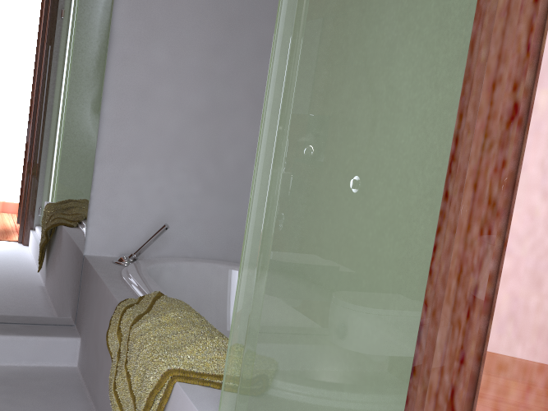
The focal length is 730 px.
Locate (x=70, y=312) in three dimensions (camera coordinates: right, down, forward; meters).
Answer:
(-0.91, 0.48, 3.20)

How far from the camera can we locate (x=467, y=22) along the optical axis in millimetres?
991

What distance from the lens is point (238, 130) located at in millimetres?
3412

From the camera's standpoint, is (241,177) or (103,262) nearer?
(103,262)

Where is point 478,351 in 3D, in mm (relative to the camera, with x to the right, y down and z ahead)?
(200, 143, 717)

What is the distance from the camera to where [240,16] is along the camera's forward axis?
3.34 metres

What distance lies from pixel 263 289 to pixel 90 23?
1959 millimetres

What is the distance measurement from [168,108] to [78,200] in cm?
57

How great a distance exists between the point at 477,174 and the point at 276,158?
81 cm

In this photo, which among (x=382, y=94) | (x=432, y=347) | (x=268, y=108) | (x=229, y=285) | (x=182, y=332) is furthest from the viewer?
(x=229, y=285)

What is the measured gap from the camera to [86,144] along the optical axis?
313 cm

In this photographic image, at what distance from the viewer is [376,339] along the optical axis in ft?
3.65

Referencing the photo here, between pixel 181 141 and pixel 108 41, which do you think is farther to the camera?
pixel 181 141

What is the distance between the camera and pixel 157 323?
2.15 m

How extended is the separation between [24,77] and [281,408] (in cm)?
212

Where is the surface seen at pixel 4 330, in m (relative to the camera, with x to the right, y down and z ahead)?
(-1.13, 0.52, 3.01)

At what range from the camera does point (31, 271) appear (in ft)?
10.2

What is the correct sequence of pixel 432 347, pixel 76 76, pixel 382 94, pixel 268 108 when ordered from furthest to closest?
1. pixel 76 76
2. pixel 268 108
3. pixel 382 94
4. pixel 432 347

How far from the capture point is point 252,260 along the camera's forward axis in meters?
1.57

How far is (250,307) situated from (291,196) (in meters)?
0.28

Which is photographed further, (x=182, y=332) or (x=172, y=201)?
(x=172, y=201)

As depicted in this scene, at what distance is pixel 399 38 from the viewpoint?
1141 mm

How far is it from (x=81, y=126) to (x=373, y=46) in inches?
84.3
